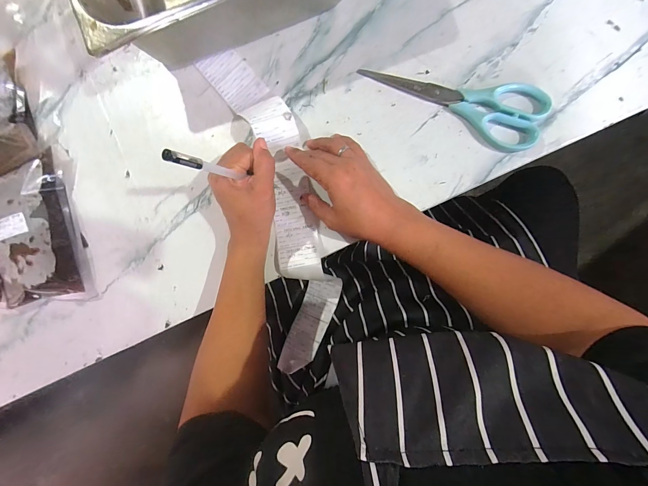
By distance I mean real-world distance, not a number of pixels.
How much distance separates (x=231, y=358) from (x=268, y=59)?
13.91 inches

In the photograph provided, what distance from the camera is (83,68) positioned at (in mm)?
414

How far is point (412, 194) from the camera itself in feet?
1.139

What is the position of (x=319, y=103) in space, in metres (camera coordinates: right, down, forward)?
(-0.005, -0.170, 0.368)

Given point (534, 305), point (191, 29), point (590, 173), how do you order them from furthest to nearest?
point (590, 173) > point (191, 29) > point (534, 305)

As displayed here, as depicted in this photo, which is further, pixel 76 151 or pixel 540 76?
pixel 76 151

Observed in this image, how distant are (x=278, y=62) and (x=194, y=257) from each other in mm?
267

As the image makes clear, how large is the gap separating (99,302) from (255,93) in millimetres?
344

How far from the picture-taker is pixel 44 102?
0.425 meters

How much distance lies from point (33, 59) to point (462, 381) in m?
0.649

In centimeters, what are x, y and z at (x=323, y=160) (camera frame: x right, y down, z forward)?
(0.0, -8.7, 31.8)

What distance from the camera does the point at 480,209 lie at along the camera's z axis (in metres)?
0.507

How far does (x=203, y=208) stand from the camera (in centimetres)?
39.0

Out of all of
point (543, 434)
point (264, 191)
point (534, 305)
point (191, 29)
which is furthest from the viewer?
point (191, 29)

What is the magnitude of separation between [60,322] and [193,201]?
252 millimetres

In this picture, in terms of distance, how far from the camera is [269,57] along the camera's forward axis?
0.377 meters

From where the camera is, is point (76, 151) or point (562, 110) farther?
point (76, 151)

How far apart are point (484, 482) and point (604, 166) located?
3.984ft

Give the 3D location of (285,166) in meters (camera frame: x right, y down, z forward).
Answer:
(-0.048, -0.095, 0.378)

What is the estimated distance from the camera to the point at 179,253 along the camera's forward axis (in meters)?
0.397

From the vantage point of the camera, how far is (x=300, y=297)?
1.411 ft

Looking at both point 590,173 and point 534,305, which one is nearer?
point 534,305

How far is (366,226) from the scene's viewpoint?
0.313m
